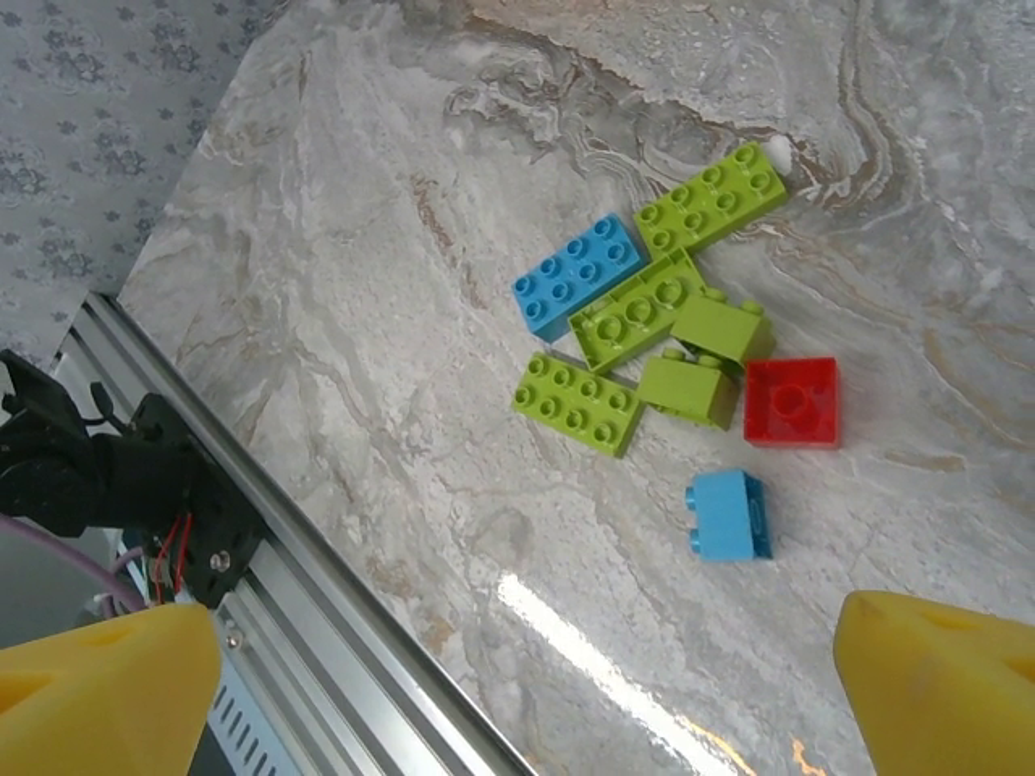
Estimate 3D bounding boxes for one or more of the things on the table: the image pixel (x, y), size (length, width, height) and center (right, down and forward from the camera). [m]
1. blue toy brick: [731, 519], [0.031, 0.025, 0.032], [0.083, 0.050, 0.242] m

